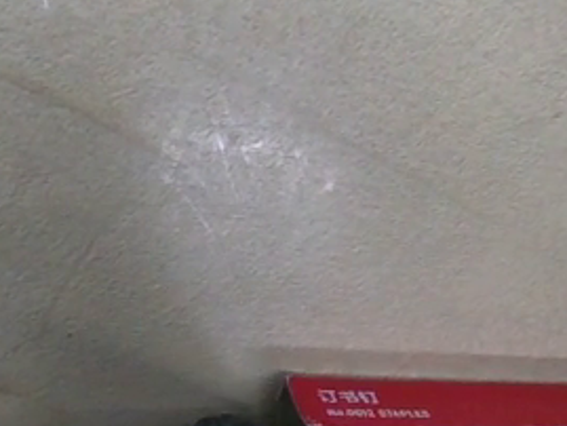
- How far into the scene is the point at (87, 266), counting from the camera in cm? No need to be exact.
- Approximately 13 cm.
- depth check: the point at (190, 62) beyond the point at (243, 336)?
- no
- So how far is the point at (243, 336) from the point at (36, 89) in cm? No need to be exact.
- Around 5 cm, point to point.
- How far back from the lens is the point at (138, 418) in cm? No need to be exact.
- It's roughly 14 cm from the lens.
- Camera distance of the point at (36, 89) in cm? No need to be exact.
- It's roughly 11 cm from the lens.
